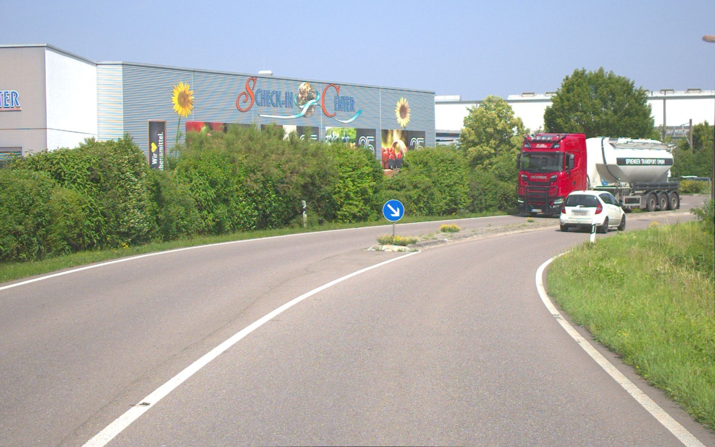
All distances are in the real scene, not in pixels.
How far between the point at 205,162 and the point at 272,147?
145 inches

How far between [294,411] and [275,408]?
0.22 m

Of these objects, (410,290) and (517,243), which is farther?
(517,243)

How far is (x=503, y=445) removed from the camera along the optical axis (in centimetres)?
814

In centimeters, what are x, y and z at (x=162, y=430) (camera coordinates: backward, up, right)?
(-835, -137, -126)

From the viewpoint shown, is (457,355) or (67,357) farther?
(457,355)

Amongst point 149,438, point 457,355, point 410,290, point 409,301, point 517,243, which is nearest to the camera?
point 149,438

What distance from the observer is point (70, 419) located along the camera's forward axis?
334 inches

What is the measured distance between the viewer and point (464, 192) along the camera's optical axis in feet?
189

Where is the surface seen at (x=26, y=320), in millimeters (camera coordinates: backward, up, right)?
(-15101, -1192, -3884)

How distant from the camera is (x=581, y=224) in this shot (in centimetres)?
4744

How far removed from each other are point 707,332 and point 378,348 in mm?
3387

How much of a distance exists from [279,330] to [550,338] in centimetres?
309

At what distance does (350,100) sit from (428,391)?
61.2 metres

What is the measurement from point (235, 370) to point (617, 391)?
3314 mm

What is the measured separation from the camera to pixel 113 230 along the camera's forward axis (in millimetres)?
29659

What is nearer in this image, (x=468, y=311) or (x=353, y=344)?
(x=353, y=344)

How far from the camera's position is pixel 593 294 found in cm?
1817

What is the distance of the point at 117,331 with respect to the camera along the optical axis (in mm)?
14090

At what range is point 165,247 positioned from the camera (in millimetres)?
30759

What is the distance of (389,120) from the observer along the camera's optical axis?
244ft

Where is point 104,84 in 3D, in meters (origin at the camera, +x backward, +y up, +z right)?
(-55.33, 5.80, -10.86)

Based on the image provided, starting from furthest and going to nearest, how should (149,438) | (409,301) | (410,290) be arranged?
(410,290)
(409,301)
(149,438)
